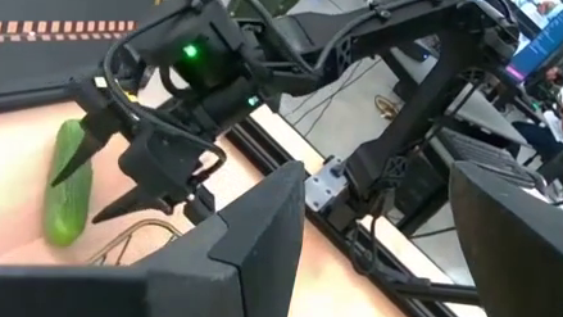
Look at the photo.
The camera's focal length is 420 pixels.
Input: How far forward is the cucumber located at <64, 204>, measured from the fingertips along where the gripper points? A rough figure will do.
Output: 0.25 meters in the pointing direction.
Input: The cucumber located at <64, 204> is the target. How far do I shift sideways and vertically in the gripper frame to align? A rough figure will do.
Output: Move 0.27 meters to the left and 0.16 meters down.
